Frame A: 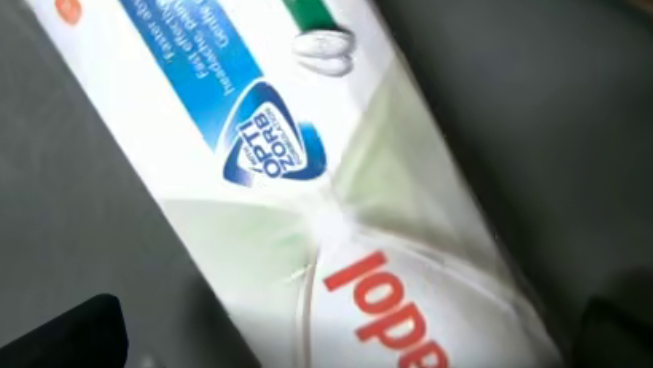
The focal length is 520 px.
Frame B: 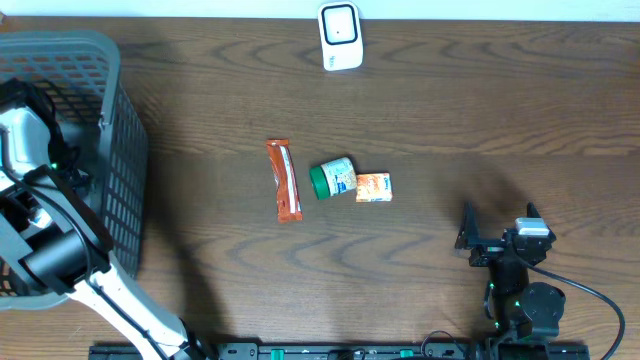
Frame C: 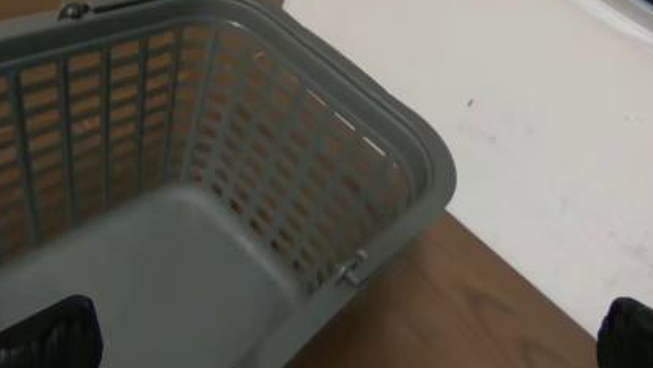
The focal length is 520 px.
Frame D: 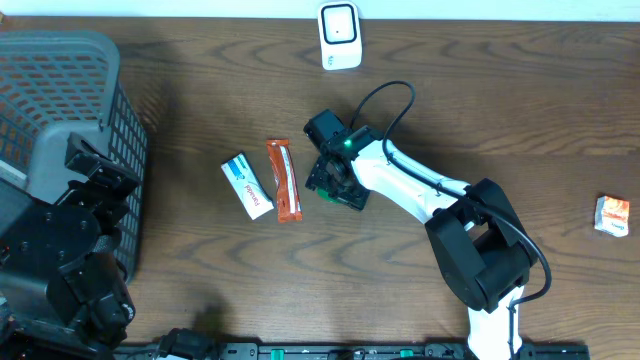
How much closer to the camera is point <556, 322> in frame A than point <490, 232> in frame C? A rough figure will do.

644 mm

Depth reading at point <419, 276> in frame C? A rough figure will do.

683 mm

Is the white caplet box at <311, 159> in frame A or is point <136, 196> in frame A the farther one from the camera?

point <136, 196> in frame A

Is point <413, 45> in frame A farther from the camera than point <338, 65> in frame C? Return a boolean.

false

